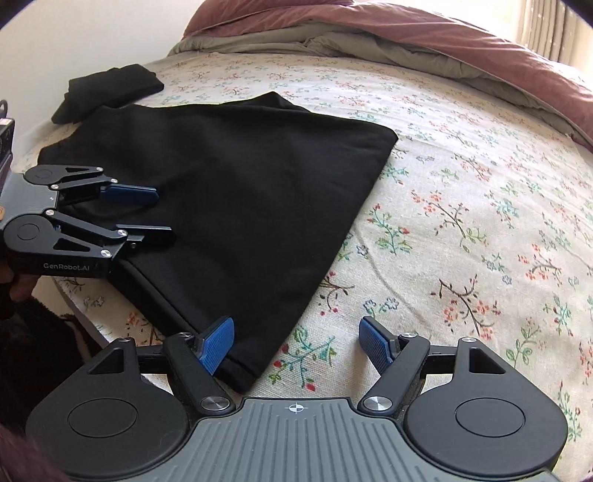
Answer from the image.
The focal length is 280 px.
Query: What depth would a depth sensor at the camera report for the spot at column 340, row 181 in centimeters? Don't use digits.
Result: twenty-two centimetres
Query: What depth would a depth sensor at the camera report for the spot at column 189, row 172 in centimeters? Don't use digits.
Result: twenty-three centimetres
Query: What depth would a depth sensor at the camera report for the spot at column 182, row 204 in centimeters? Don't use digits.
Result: twenty-one centimetres
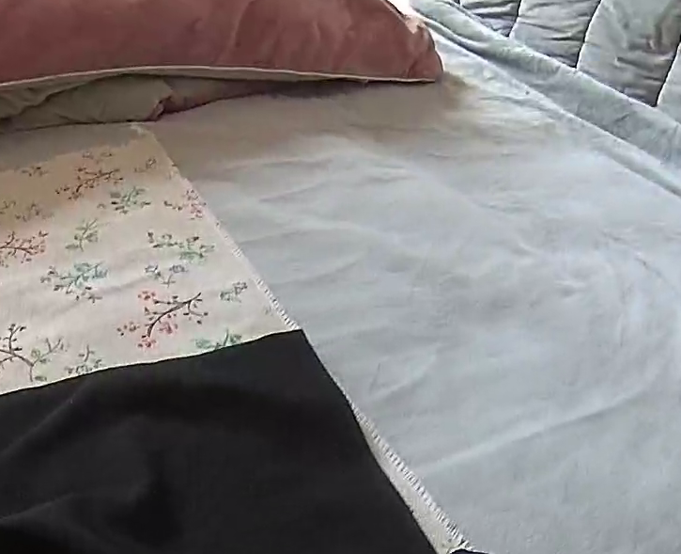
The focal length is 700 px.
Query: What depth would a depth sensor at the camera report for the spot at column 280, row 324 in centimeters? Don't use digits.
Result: forty centimetres
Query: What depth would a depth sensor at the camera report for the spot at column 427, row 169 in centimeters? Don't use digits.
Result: sixty-two centimetres
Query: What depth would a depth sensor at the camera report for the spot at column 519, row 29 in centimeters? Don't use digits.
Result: ninety-five centimetres
